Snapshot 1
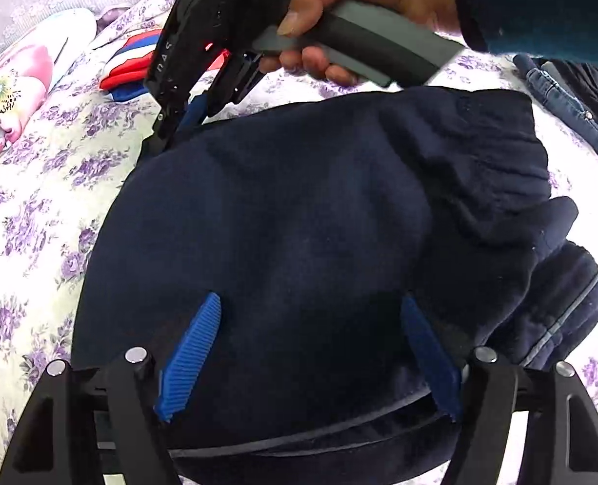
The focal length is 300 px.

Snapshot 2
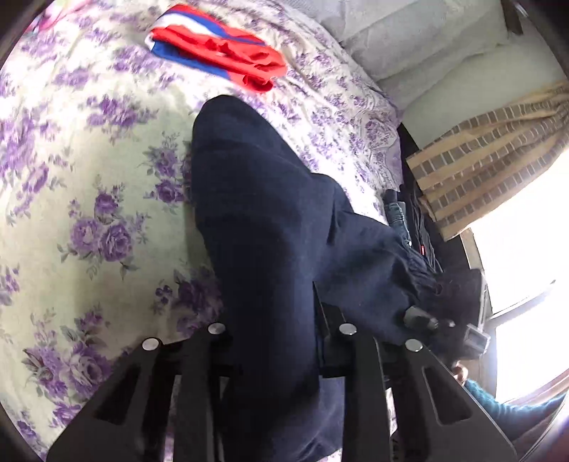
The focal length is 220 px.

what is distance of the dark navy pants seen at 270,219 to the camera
about 10.3 centimeters
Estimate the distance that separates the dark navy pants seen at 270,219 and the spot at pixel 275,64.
about 30.6 centimeters
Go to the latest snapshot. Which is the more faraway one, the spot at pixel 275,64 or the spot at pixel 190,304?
the spot at pixel 275,64
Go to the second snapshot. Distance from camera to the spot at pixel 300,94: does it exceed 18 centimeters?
yes
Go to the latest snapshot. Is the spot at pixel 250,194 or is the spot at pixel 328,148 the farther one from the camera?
the spot at pixel 328,148
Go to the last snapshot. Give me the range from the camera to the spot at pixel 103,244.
about 9.5 centimeters
